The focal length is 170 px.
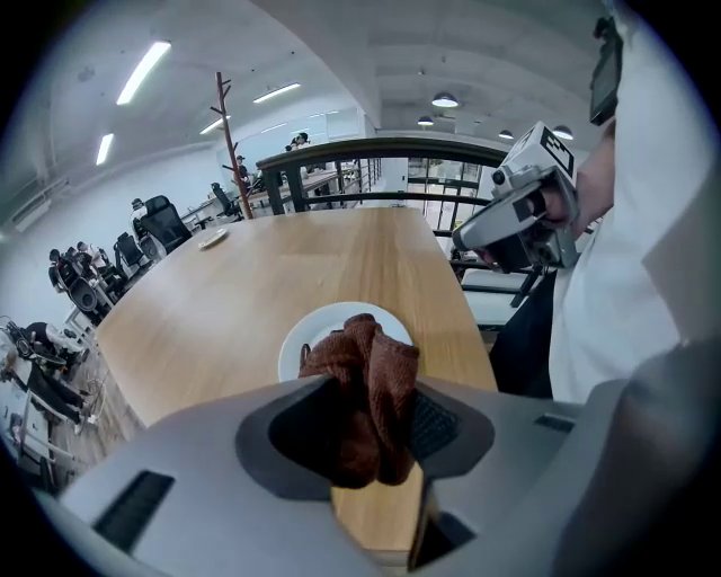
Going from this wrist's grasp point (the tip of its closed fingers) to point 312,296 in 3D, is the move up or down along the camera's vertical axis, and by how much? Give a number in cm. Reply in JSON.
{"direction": "up", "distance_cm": 4.3}

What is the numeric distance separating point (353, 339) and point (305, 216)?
0.613m

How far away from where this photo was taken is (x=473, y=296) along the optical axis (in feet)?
2.834

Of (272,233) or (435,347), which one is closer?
(435,347)

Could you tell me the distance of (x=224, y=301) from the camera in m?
0.281

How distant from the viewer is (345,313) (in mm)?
230

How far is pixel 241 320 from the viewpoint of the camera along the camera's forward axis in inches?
9.60

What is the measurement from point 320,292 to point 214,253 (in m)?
0.491

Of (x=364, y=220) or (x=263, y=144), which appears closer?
(x=364, y=220)

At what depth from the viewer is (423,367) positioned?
0.566ft

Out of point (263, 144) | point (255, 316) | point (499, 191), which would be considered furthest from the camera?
point (263, 144)

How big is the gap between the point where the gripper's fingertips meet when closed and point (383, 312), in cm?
11.6

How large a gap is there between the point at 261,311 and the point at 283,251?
7.81 inches

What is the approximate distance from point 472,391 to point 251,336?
0.267 m

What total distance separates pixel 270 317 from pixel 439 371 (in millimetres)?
246

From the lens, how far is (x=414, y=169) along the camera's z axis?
14.102 feet

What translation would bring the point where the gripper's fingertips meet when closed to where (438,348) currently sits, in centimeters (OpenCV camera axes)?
(8.3, 1.6, 7.6)

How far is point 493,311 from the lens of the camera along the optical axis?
779mm

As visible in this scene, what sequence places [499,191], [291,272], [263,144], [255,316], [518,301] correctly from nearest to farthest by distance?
[499,191] < [255,316] < [291,272] < [518,301] < [263,144]

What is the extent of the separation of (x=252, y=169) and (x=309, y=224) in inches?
183.78

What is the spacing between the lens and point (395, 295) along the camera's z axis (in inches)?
10.02

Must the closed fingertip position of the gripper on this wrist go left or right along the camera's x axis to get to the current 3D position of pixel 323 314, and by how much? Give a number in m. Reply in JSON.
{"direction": "left", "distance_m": 0.061}

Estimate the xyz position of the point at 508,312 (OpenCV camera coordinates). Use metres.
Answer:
(0.805, 0.123, 0.758)

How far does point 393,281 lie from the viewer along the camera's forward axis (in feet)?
0.914

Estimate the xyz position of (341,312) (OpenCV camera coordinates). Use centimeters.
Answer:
(-2.8, 3.1, 23.1)

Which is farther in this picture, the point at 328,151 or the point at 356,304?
the point at 328,151

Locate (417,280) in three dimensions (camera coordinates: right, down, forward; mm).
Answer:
(93, -17, 276)
